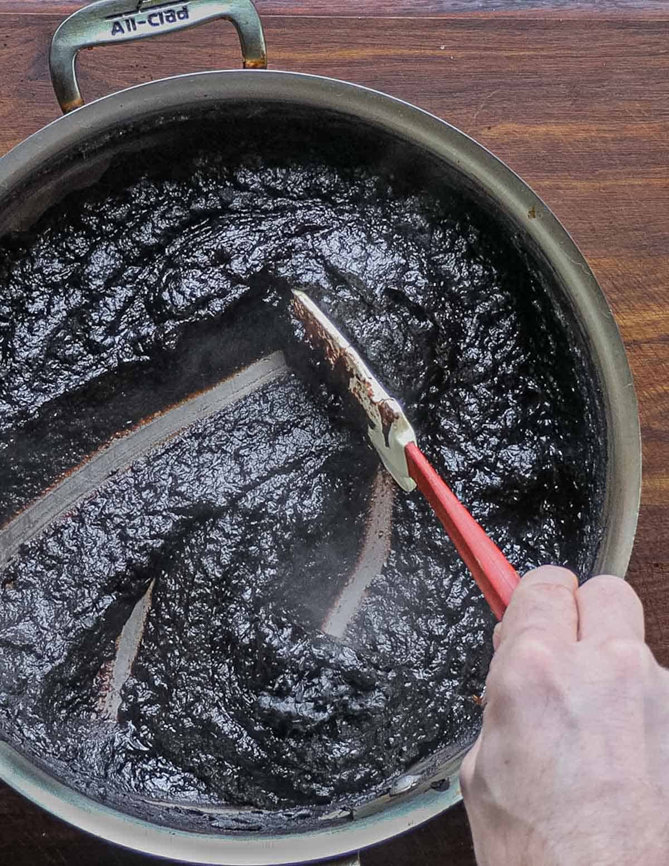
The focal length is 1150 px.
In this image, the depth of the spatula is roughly 10.3 in.
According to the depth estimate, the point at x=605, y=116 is 11.8 in from the camera.
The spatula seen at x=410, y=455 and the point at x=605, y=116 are 4.3 in apart.
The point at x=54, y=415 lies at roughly 11.6 in from the camera.
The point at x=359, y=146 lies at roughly 10.9 in from the camera.
